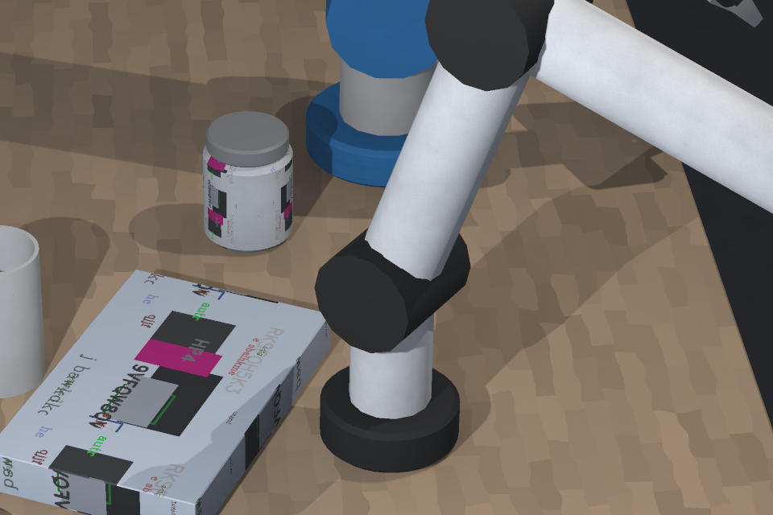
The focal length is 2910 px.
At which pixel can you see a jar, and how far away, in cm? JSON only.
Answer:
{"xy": [247, 182], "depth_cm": 225.2}

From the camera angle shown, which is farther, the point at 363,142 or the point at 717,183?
the point at 717,183

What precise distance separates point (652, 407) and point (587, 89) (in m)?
0.375

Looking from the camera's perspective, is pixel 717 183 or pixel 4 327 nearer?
pixel 4 327

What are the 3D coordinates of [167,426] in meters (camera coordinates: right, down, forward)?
(-0.154, 0.118, 2.045)

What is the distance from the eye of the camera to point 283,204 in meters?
2.281

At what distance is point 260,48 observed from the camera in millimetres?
2573

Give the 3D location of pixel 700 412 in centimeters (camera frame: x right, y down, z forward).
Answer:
(23.0, 11.3, 212.8)

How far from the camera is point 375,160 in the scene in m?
2.363

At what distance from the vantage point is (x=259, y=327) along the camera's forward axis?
2.150m

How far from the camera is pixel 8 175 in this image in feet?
7.828

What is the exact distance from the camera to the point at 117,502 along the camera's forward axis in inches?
78.55

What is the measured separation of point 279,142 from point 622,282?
0.947ft

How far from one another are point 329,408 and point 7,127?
523 millimetres

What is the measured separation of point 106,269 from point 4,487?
29.0 centimetres

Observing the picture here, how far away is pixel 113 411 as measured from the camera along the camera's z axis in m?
2.058

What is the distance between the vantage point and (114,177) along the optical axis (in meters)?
2.386

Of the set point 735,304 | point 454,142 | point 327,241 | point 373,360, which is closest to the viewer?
point 454,142
